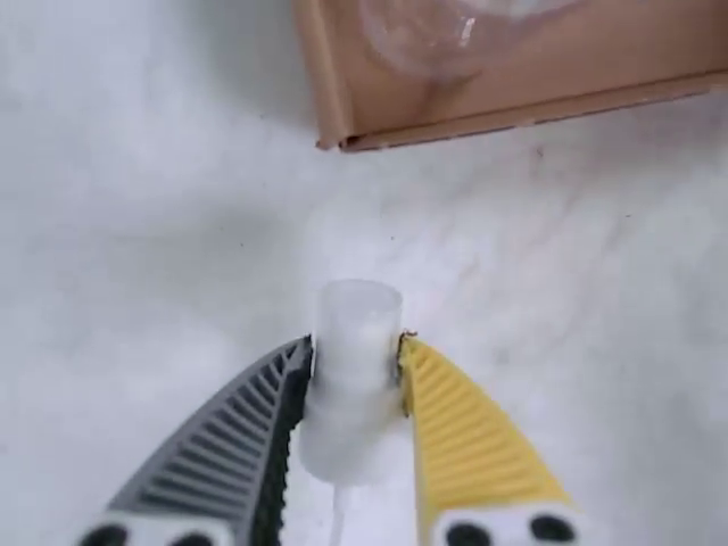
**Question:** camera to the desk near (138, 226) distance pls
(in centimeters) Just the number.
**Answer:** 15.5

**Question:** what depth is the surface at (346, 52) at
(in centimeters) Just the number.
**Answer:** 14.7

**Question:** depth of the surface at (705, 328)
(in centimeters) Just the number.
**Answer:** 16.7

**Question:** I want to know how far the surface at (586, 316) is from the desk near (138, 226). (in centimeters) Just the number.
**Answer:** 14.2

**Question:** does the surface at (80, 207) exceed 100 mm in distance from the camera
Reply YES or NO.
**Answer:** YES.

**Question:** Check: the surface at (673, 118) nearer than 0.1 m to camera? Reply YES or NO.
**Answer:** NO.

